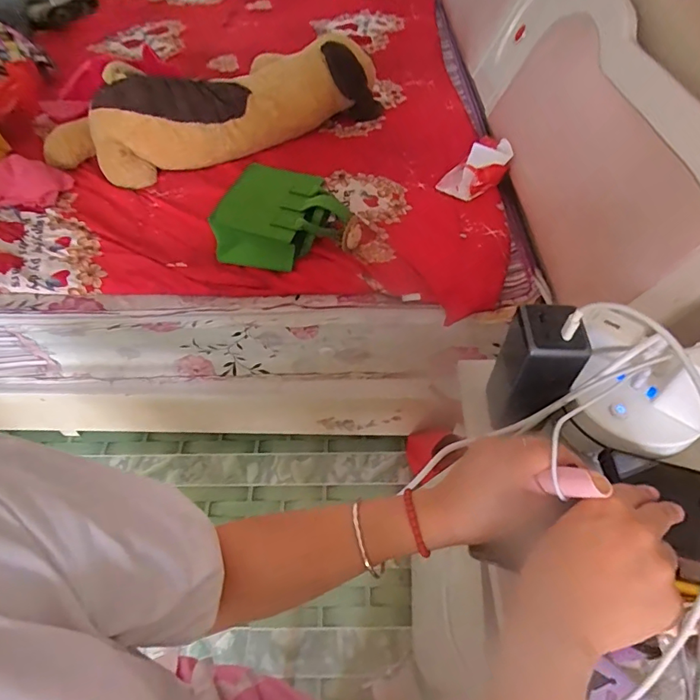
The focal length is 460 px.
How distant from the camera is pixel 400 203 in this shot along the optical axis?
1078 millimetres

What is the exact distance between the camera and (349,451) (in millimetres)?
1228

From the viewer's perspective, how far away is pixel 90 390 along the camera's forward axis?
1.066 m

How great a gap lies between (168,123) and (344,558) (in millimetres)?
1162

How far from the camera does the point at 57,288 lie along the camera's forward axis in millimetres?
943

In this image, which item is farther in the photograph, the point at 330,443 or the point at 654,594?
the point at 330,443

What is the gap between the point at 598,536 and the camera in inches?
11.02

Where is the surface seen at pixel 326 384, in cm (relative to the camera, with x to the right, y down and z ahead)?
(-5.4, 7.8, 105.0)

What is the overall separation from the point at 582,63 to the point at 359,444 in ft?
3.304

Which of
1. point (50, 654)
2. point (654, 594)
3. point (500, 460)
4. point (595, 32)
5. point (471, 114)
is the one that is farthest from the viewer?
point (471, 114)

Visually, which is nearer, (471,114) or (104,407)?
(104,407)

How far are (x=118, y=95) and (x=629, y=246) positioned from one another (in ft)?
3.897

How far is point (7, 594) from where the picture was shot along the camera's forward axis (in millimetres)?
198

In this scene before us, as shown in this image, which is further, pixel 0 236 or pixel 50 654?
pixel 0 236

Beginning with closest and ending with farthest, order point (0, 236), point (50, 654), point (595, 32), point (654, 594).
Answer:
point (50, 654) → point (654, 594) → point (595, 32) → point (0, 236)

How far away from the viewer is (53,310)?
928 millimetres

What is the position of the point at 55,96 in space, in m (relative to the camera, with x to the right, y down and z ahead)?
(-0.868, -0.746, 1.348)

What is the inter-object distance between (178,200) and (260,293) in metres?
0.427

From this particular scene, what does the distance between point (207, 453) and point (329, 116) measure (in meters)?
1.009

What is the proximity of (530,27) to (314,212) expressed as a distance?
0.877 metres

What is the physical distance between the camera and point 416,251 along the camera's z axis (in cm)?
94.8

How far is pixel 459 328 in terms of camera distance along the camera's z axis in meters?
0.912

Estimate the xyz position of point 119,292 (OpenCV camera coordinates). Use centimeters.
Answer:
(-48.2, -12.1, 95.6)
